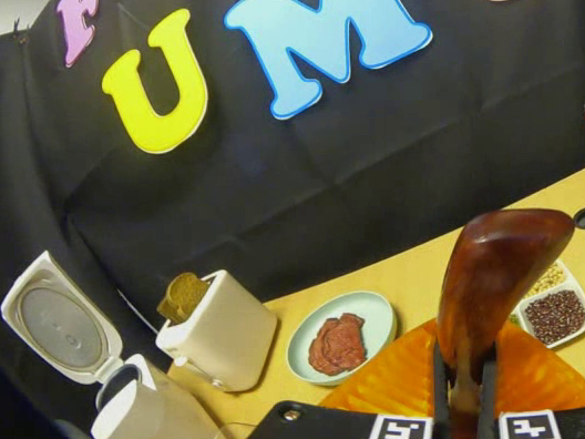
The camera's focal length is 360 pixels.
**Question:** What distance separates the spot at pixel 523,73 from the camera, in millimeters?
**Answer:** Maybe 486 millimeters.

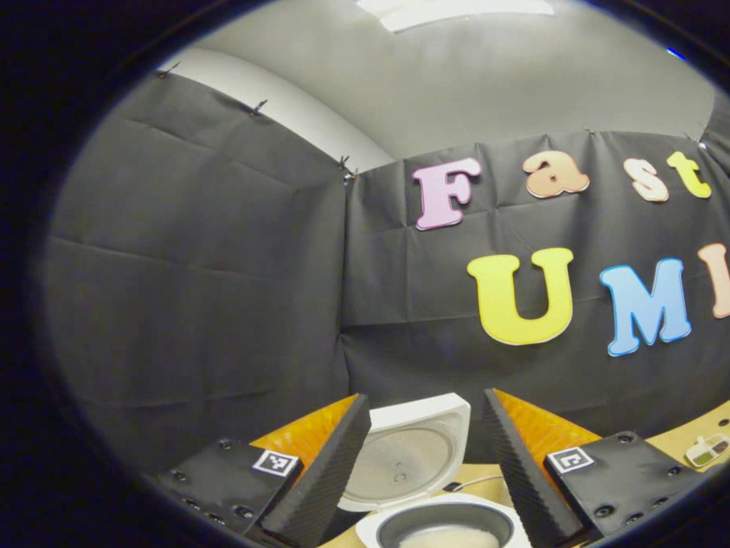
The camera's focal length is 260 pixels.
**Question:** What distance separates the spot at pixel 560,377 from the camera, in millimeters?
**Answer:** Maybe 542 millimeters.

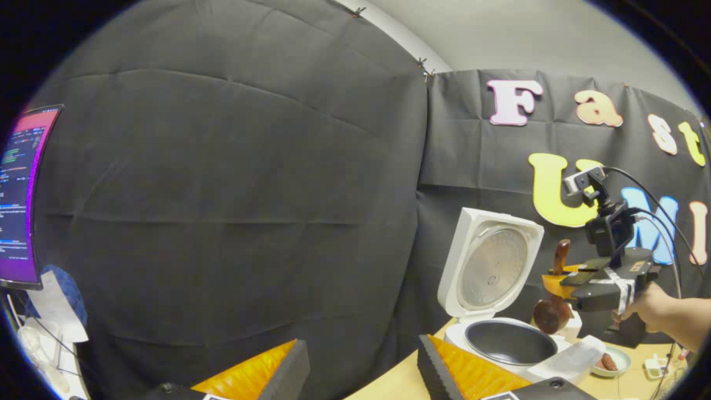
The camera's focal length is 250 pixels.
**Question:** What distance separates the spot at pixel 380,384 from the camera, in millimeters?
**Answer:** Maybe 394 millimeters.

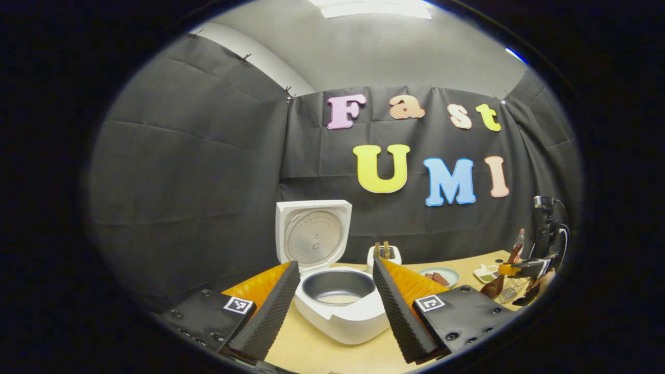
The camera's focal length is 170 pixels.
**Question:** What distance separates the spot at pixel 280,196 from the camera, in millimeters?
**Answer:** Maybe 1168 millimeters.

